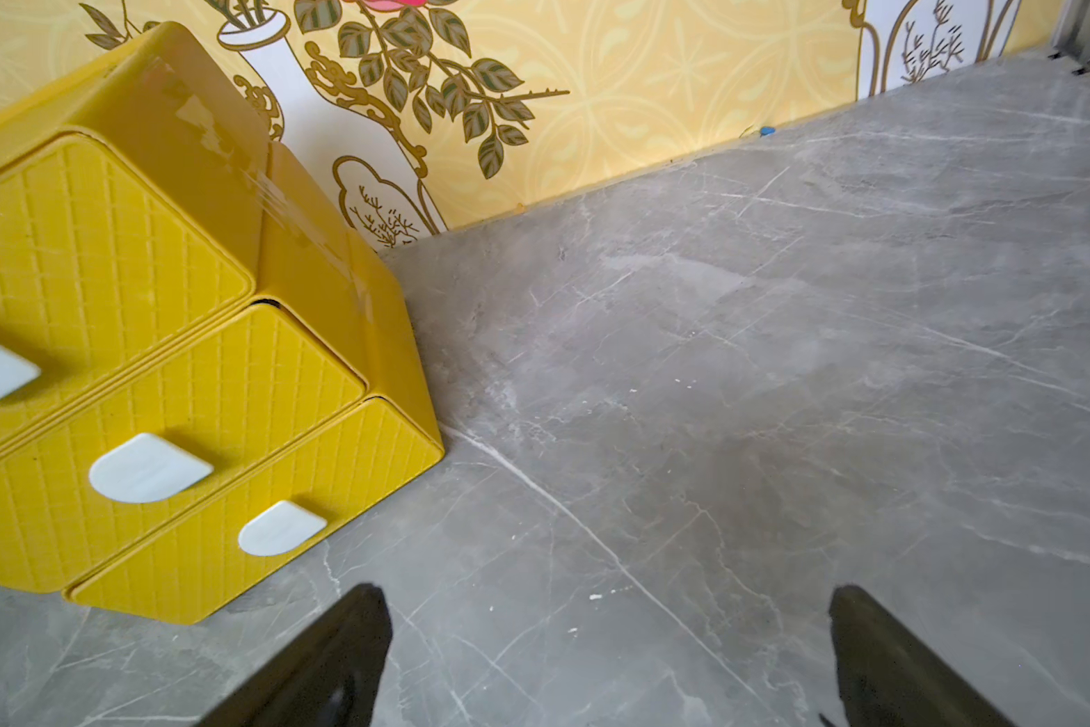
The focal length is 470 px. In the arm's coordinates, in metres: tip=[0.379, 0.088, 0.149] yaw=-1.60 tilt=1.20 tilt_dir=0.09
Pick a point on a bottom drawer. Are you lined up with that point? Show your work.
Bottom drawer: pixel (187, 570)
Where the gripper would land if lowered vertically: (704, 702)
Error right in the image: about -0.281 m
Error up in the image: about 0.060 m
Image right, in the arm's axes = (cos(yaw), sin(yaw)) = (cos(-1.60), sin(-1.60)) = (-0.029, -1.000)
Image up, in the arm's axes = (-sin(yaw), cos(yaw)) = (1.000, -0.029)
Move = error right * image right + error up * image up = -0.281 * (-0.029, -1.000) + 0.060 * (1.000, -0.029) = (0.068, 0.279) m
New position = tip + move = (0.379, 0.088) + (0.068, 0.279) = (0.447, 0.367) m
Distance to move = sqrt(0.068^2 + 0.279^2) = 0.287 m
Lined up (within 0.02 m)? 0.287 >= 0.02, so no
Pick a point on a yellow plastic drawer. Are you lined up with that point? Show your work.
Yellow plastic drawer: pixel (247, 369)
Where the gripper would land if lowered vertically: (704, 702)
Error right in the image: about -0.180 m
Error up in the image: about 0.111 m
Image right, in the arm's axes = (cos(yaw), sin(yaw)) = (cos(-1.60), sin(-1.60)) = (-0.029, -1.000)
Image up, in the arm's axes = (-sin(yaw), cos(yaw)) = (1.000, -0.029)
Move = error right * image right + error up * image up = -0.180 * (-0.029, -1.000) + 0.111 * (1.000, -0.029) = (0.116, 0.177) m
New position = tip + move = (0.379, 0.088) + (0.116, 0.177) = (0.495, 0.265) m
Distance to move = sqrt(0.116^2 + 0.177^2) = 0.212 m
Lined up (within 0.02 m)? 0.212 >= 0.02, so no
